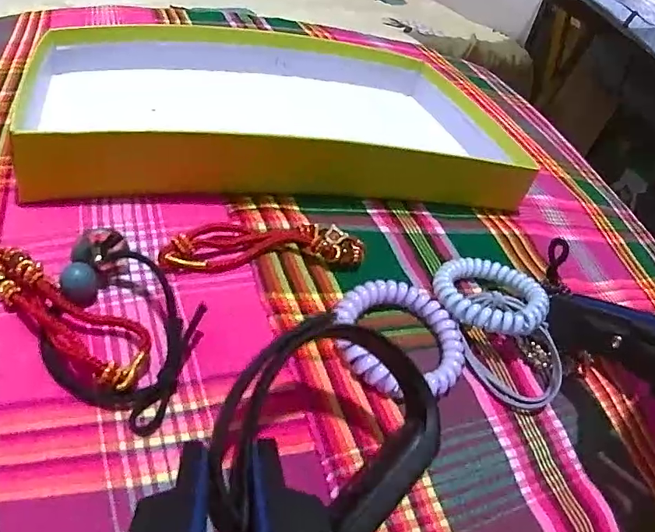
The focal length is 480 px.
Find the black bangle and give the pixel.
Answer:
(397, 420)

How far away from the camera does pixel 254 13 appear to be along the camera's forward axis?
2.356ft

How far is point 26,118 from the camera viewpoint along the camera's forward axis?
0.597ft

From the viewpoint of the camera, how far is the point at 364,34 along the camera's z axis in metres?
0.495

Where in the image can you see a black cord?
(156,342)

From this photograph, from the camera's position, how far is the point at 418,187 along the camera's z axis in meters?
0.244

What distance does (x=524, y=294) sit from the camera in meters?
0.208

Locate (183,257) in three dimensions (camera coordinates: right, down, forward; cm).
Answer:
(-5.1, -0.4, 16.7)

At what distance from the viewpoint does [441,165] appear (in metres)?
0.237

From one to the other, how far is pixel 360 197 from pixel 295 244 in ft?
0.187

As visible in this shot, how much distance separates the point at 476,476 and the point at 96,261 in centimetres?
14.7

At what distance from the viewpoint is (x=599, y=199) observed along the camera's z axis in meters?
0.379

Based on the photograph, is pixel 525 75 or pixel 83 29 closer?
pixel 83 29

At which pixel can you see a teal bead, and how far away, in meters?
(78, 276), 0.141 meters

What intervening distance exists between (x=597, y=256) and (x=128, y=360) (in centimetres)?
30.4

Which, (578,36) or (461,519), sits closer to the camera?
(461,519)

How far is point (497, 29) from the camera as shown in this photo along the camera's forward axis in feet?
4.128

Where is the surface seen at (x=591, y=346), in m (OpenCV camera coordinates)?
(0.116, 0.029, 0.182)

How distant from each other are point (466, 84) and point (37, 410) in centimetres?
47.7
